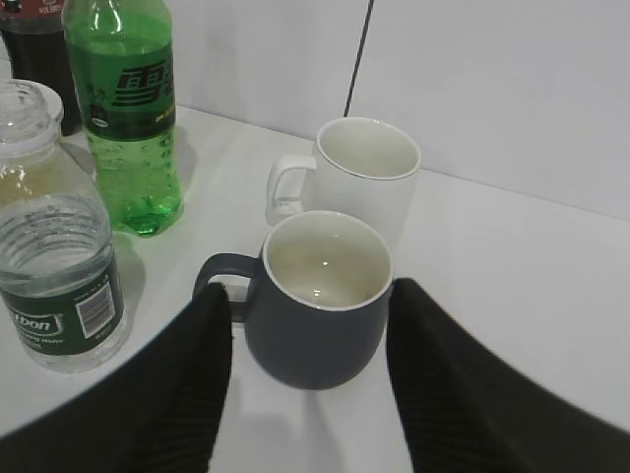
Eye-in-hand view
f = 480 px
Along the camera's viewing axis, the spot at (80, 236) is two hundred twenty-three millimetres out.
The distance between the lens and the spot at (567, 164) is four hundred forty-three millimetres.
In this photo, of the spot at (71, 317) and the spot at (108, 157), the one closer to the camera is the spot at (71, 317).
Comparing how far the spot at (307, 144) and the spot at (112, 207) are from the camera, the farther is the spot at (307, 144).
Looking through the camera, the spot at (224, 240) is about three hundred sixty-nine millimetres away.
As the crow flies, the spot at (224, 240) to the spot at (80, 236) is one hundred fifty-one millimetres.
Going straight from the spot at (71, 317) to the spot at (567, 164) covers four hundred fifteen millimetres.
